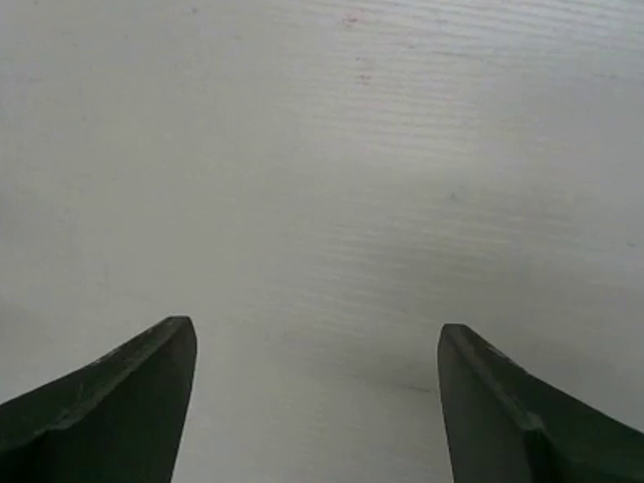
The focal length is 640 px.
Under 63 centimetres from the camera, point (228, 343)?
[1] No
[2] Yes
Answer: [2] Yes
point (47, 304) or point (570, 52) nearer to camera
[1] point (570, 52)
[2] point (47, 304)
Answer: [1] point (570, 52)
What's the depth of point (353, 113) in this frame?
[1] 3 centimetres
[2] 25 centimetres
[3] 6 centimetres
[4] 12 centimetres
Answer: [2] 25 centimetres
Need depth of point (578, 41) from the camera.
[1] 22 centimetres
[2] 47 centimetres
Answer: [1] 22 centimetres
